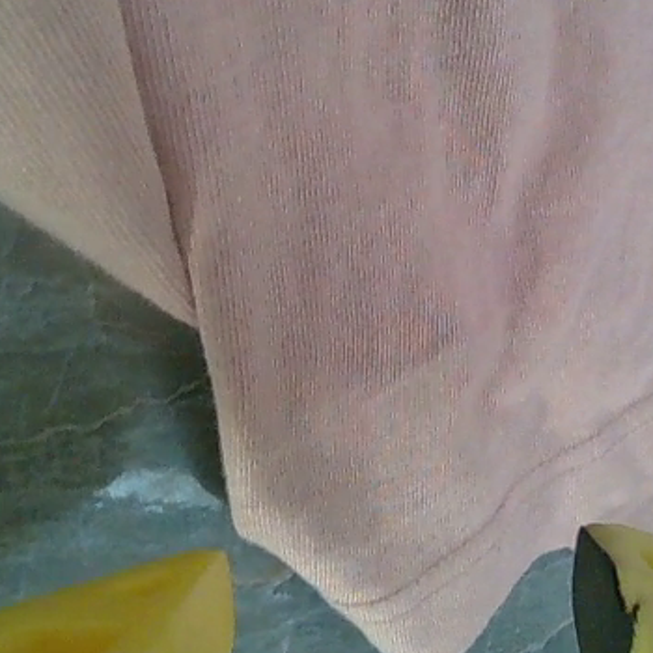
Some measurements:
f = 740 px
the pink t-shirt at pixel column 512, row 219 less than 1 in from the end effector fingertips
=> No
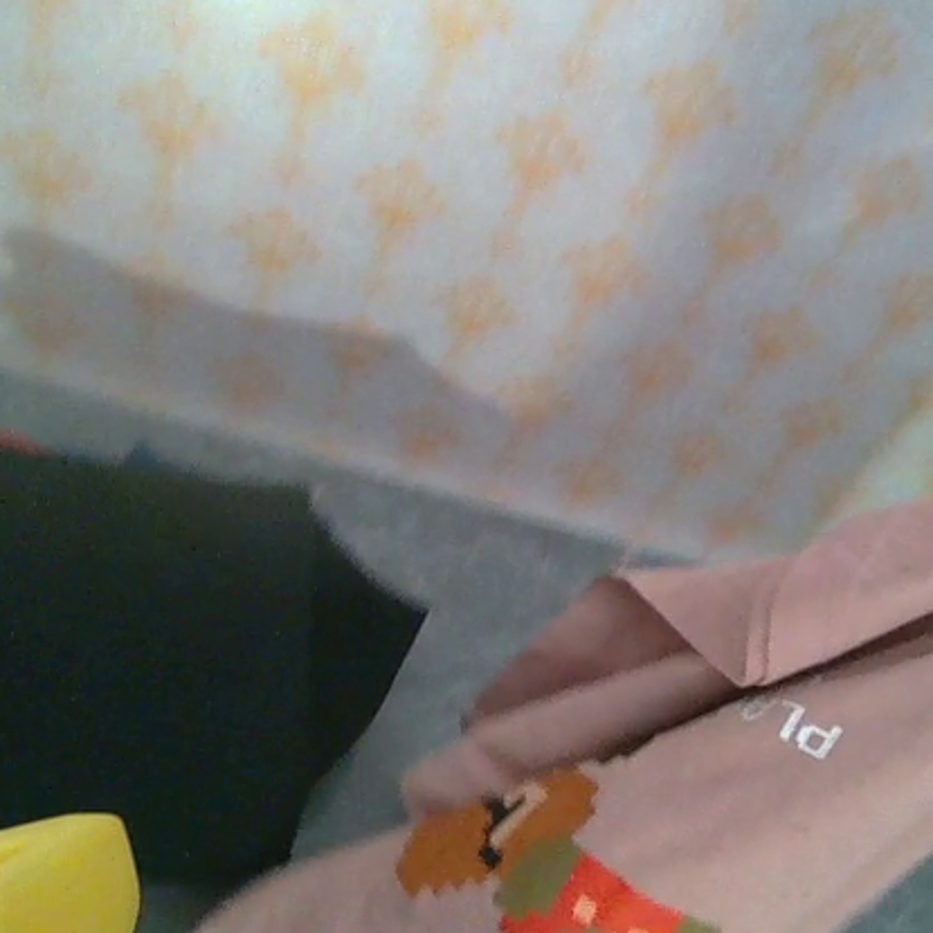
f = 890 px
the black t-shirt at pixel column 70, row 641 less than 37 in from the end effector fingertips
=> Yes
